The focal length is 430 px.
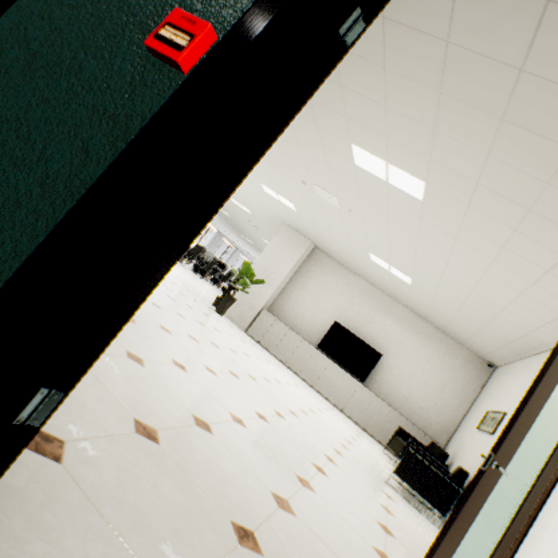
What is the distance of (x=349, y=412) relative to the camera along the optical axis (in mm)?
10202

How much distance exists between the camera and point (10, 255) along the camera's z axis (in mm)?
961

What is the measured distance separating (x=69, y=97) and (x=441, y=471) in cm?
628

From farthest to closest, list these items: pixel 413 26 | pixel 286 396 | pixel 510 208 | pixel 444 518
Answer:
pixel 286 396
pixel 444 518
pixel 510 208
pixel 413 26

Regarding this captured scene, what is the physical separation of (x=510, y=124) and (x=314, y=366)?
8.41 meters

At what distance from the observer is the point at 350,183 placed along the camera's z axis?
5.97 metres

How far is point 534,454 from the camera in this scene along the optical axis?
16.8 ft

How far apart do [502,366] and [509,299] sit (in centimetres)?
428

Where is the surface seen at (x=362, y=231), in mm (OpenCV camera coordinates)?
(1527, -880, 7647)

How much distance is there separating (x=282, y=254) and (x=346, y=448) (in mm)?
6279

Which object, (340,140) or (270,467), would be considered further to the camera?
(340,140)

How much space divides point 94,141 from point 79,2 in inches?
19.3

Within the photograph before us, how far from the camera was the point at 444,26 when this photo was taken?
2.55 meters

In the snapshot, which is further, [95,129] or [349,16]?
[349,16]

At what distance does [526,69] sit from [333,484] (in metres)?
3.72

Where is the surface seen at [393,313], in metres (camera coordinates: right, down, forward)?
(2.96, 0.84, 11.01)

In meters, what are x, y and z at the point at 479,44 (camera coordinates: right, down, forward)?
(1.25, -1.46, 2.50)

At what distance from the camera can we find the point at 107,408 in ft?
7.83

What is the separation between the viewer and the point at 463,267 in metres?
5.95

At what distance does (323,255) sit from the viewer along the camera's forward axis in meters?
11.9

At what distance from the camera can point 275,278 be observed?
1163 centimetres

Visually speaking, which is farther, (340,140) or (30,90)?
(340,140)

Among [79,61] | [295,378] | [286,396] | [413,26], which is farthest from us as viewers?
[295,378]
